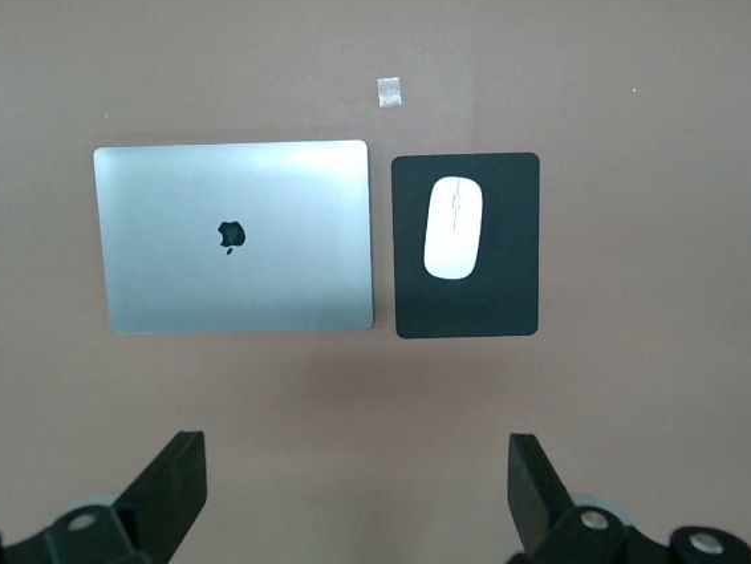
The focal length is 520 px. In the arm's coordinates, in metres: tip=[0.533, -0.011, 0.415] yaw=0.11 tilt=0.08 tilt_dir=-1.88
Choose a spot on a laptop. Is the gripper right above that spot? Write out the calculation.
Laptop: at (228, 238)
Where the gripper would land: (393, 247)
Gap right in the image ≈ -0.181 m
Gap up in the image ≈ 0.015 m
Image right, in the arm's axes = (cos(yaw), sin(yaw)) = (cos(0.11), sin(0.11)) = (0.994, 0.110)
Image up, in the arm's axes = (-sin(yaw), cos(yaw)) = (-0.110, 0.994)
Move = gap right × image right + gap up × image up = -0.181 × (0.994, 0.110) + 0.015 × (-0.110, 0.994) = (-0.182, -0.005) m
Target = tip + move = (0.533, -0.011) + (-0.182, -0.005) = (0.351, -0.016) m
Length of the move = √((-0.182)² + (-0.005)²) = 0.182 m
Lined up (within 0.02 m)? 0.182 ≥ 0.02, so no
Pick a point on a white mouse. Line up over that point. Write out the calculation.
White mouse: at (455, 211)
Where the gripper would land: (393, 247)
Gap right in the image ≈ 0.070 m
Gap up in the image ≈ 0.039 m
Image right, in the arm's axes = (cos(yaw), sin(yaw)) = (cos(0.11), sin(0.11)) = (0.994, 0.110)
Image up, in the arm's axes = (-sin(yaw), cos(yaw)) = (-0.110, 0.994)
Move = gap right × image right + gap up × image up = 0.070 × (0.994, 0.110) + 0.039 × (-0.110, 0.994) = (0.065, 0.046) m
Target = tip + move = (0.533, -0.011) + (0.065, 0.046) = (0.598, 0.035) m
Length of the move = √(0.065² + 0.046²) = 0.080 m
Lined up before the move (within 0.02 m)? 0.080 ≥ 0.02, so no
